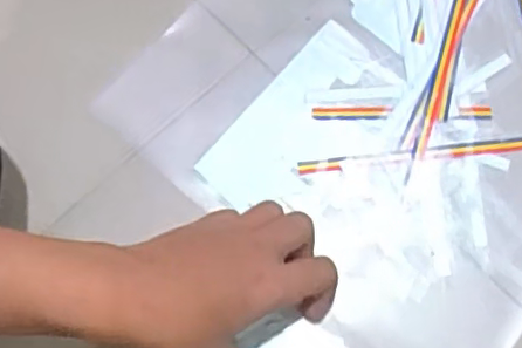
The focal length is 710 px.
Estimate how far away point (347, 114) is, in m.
0.561
